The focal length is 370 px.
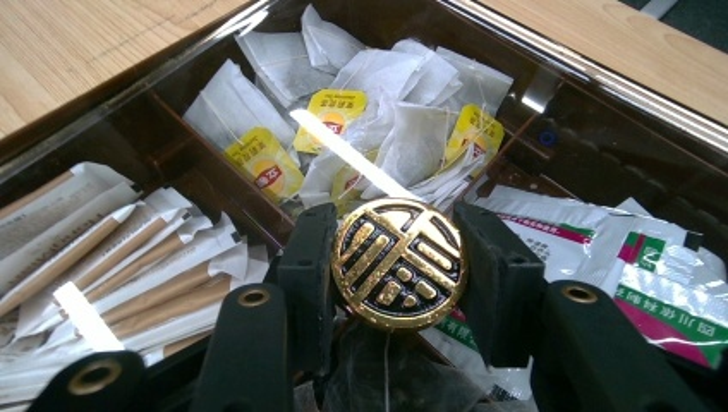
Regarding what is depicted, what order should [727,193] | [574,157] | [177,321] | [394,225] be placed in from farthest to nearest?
[574,157] → [727,193] → [177,321] → [394,225]

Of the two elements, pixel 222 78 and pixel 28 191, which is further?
pixel 222 78

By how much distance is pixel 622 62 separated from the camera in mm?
255

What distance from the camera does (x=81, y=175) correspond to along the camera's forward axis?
134 mm

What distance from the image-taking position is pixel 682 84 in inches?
9.76

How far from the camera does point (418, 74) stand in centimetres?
16.5

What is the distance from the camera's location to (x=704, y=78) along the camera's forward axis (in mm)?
252

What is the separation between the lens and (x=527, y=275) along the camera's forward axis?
2.75 inches

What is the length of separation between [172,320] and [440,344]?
0.088m

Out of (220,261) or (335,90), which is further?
(335,90)

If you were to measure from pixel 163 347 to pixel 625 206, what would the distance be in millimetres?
183

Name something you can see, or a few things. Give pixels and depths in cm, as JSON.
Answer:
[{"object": "raised gold character", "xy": [399, 263], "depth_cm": 8.7}]

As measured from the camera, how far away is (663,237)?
0.475ft

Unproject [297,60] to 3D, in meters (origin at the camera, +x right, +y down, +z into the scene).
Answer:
(-0.031, -0.068, 0.176)

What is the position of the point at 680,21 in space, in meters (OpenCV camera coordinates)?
(1.107, -0.643, 1.296)

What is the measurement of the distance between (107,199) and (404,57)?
133 mm

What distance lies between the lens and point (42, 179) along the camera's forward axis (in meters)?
0.137

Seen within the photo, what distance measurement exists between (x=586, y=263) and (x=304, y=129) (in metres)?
0.122
